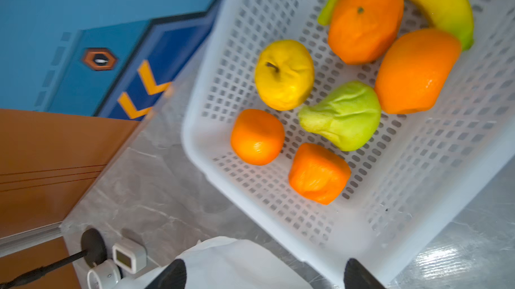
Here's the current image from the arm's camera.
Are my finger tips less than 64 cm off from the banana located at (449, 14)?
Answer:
yes
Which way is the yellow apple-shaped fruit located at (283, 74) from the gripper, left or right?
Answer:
right
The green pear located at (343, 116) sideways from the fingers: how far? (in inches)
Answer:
right: 3.3 in
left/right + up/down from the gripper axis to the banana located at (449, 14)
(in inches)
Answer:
right: 7.2 in, then up: 4.9 in
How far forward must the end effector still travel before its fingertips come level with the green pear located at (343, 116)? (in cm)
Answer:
about 13.3 cm
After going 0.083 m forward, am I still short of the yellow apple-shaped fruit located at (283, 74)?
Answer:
yes
